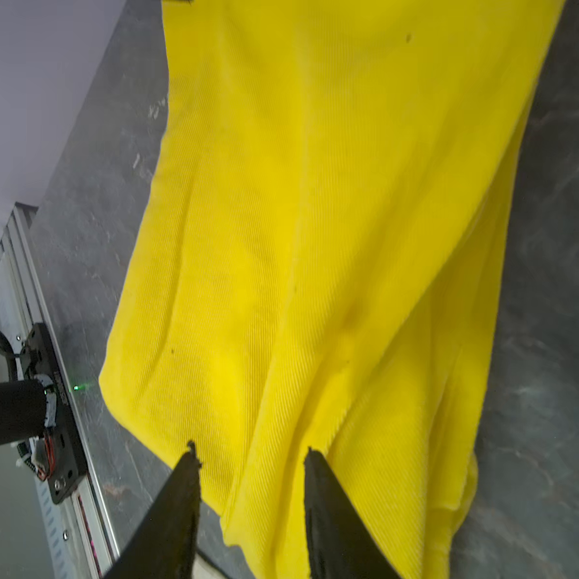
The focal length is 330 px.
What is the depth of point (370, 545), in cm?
6.5
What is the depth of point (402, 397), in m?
0.129
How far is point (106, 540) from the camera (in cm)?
30.6
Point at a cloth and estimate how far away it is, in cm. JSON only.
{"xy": [396, 164], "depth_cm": 13.8}
